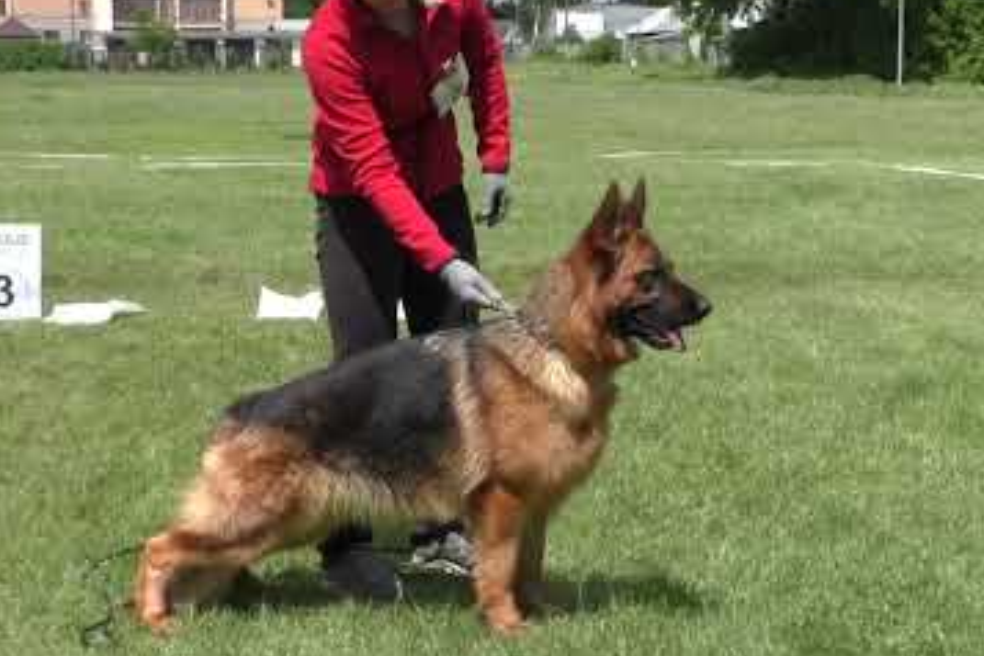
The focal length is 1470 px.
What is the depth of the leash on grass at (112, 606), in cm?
541.4
